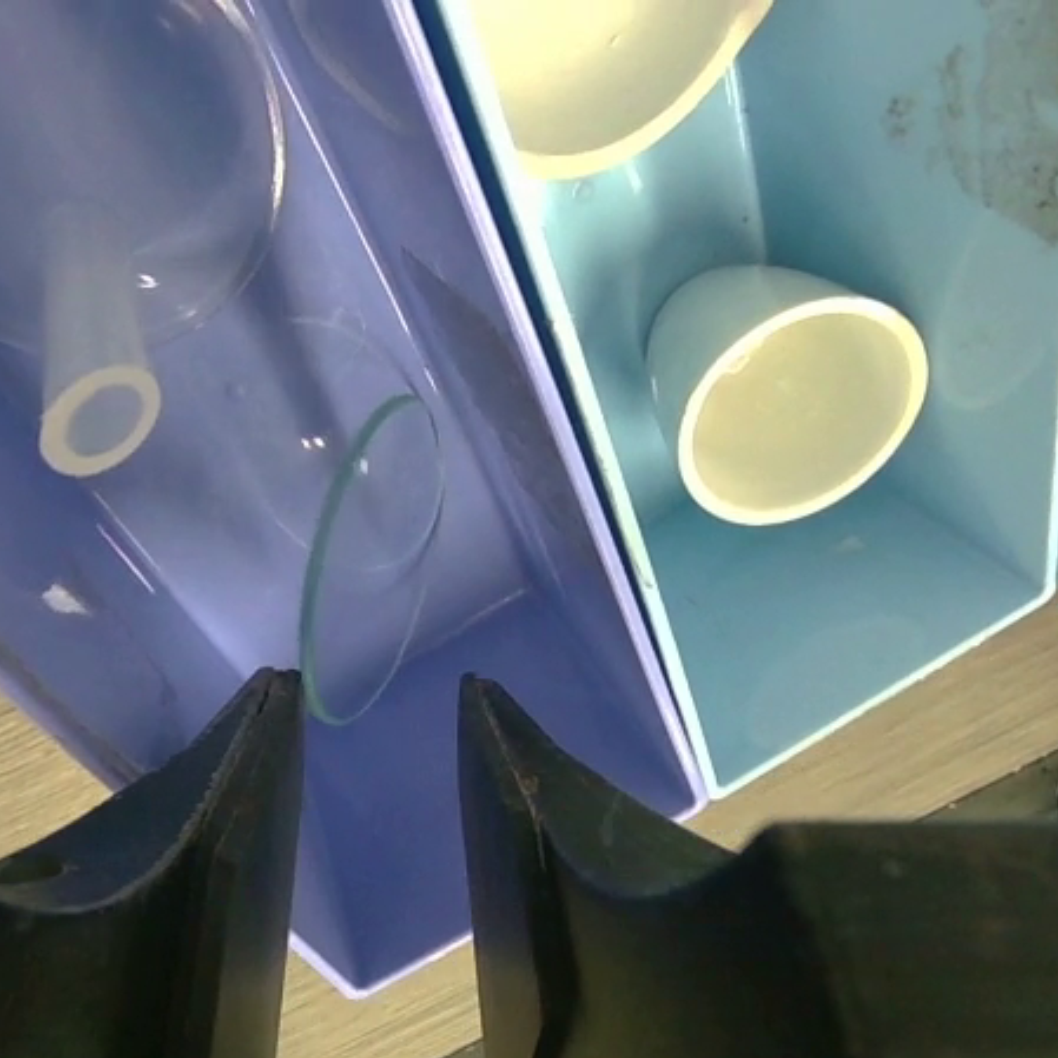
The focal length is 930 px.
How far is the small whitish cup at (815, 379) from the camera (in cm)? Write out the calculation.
True size ≈ 4.4 cm
Edge pixels: (661, 418), (924, 352)
Apparent size = √((924 − 661)² + (418 − 352)²) = 271 px
Depth = focal length × true size ÷ apparent size = 930 × 4.4 ÷ 271 = 15.1 cm
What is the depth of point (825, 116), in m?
0.148
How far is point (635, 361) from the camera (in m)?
0.195
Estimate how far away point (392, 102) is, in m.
0.096
